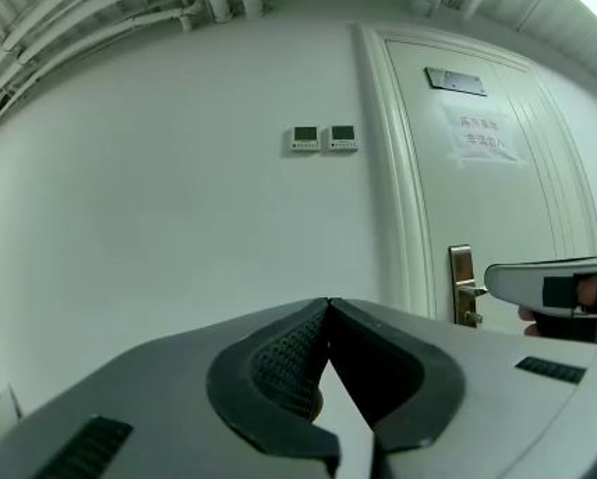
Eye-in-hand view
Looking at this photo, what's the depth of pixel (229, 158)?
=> It's roughly 61.3 centimetres from the lens.
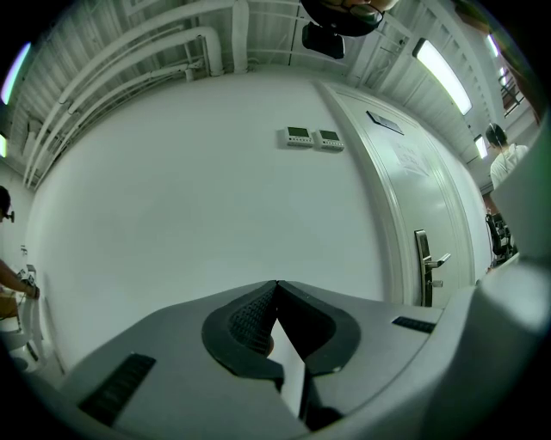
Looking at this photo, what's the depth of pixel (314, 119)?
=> It's roughly 43.8 centimetres from the lens.
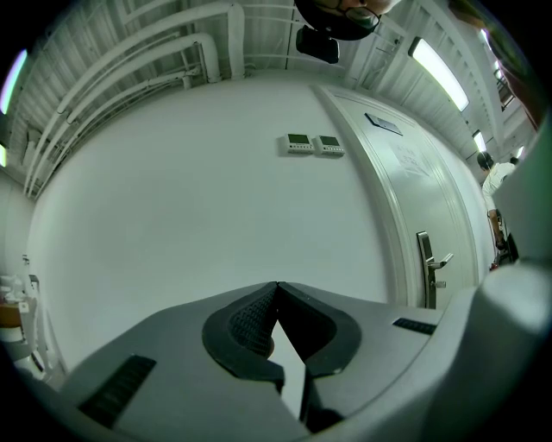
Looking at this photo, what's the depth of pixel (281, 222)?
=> It's roughly 30.4 centimetres from the lens.
